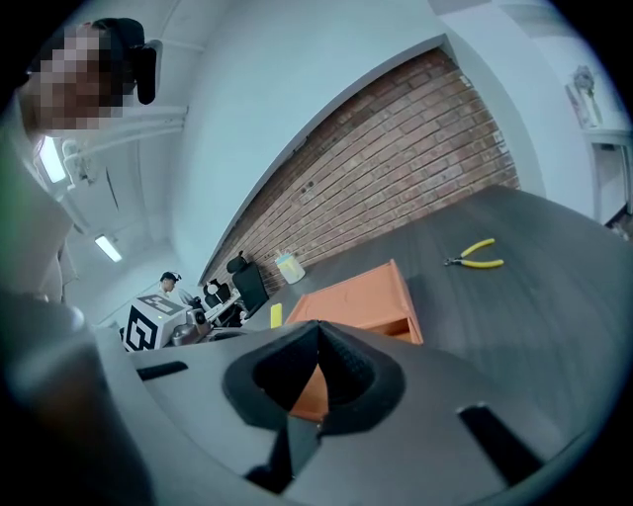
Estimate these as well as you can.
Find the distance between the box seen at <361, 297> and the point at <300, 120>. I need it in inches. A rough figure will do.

34 in

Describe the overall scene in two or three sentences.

A gripper is held over a dark tabletop with several items on it, including an orange box-like object. Behind the table is a white wall with a curved section of exposed brick. People wearing dark caps are on the left side of the room, under ceiling lights.

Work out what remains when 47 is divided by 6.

The remainder is 5.

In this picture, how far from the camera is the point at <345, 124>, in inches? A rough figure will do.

25 in

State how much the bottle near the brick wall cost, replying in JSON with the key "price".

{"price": "cannot be determined from the photo"}

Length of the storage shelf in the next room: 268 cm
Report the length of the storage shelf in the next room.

268 cm

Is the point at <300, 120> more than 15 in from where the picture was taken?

Yep

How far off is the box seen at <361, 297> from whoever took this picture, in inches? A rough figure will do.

10 in

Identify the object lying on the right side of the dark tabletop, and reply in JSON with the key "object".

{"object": "pliers with yellow handles"}

